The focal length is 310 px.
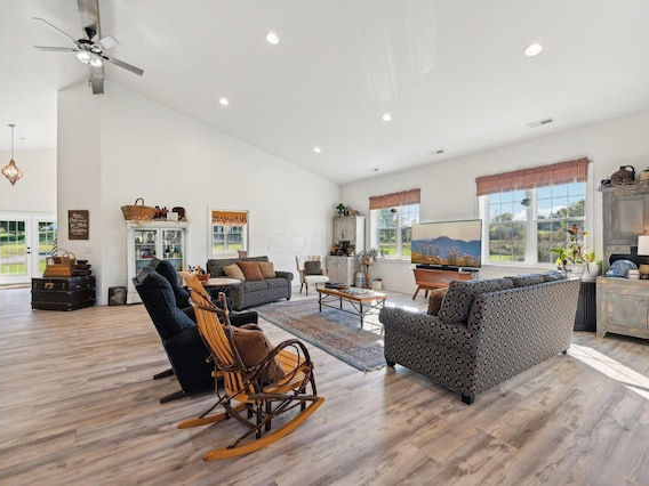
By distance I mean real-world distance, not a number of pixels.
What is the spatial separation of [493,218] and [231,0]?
519 centimetres

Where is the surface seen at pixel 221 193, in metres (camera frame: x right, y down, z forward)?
(-2.35, -1.12, 6.98)

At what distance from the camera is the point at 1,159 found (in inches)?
299

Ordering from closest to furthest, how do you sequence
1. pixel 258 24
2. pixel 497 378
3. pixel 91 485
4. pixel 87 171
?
pixel 91 485
pixel 497 378
pixel 258 24
pixel 87 171

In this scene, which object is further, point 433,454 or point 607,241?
point 607,241

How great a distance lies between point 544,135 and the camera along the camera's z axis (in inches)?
194

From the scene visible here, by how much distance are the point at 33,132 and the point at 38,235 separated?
2.78 metres

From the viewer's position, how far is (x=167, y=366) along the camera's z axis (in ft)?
9.85

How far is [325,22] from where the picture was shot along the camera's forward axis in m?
3.33

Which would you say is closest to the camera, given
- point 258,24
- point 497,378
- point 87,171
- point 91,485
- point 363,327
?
point 91,485

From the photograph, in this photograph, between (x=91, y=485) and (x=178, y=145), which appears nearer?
(x=91, y=485)

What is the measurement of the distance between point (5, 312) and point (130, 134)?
3.71 m

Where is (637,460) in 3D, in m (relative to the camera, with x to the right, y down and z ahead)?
(1.76, 1.23, 1.78)

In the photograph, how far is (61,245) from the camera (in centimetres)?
588

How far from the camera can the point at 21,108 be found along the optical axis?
19.4ft

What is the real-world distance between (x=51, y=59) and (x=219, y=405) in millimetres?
5924

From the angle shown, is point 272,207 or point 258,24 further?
point 272,207

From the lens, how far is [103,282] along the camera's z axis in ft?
18.7

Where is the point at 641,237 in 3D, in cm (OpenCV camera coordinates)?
(370, -6, 367)

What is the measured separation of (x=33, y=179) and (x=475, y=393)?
1069cm

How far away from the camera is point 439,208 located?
6401mm

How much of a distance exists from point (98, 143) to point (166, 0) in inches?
130

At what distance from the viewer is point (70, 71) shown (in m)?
5.22
